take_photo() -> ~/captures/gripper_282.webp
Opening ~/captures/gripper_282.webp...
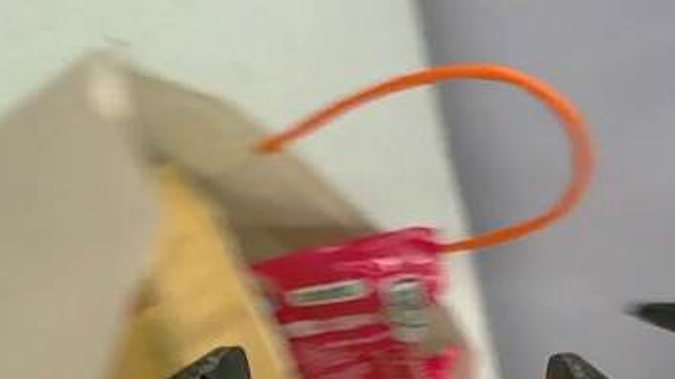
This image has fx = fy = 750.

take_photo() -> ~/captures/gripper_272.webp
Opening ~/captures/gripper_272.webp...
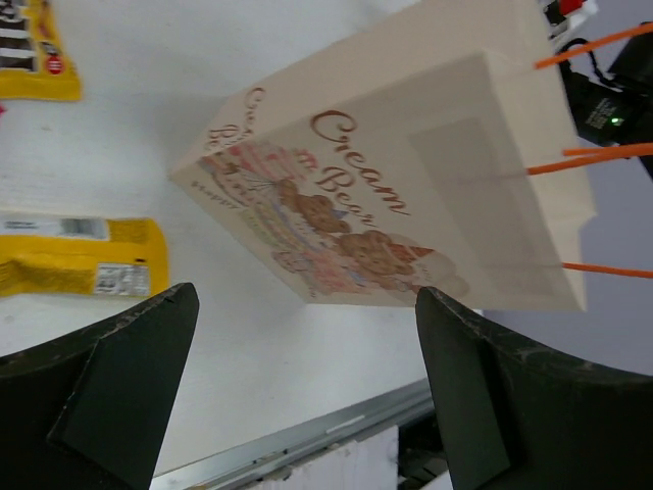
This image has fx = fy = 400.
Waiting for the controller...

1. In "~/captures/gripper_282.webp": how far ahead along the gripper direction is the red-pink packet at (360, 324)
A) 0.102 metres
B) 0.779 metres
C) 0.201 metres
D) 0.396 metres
A)
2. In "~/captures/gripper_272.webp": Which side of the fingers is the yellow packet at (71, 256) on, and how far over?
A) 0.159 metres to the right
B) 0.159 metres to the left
B)
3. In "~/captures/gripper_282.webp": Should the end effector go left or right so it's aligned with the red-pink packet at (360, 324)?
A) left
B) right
A)
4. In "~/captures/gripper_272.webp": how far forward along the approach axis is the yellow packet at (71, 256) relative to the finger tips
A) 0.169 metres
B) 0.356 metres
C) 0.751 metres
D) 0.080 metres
D)
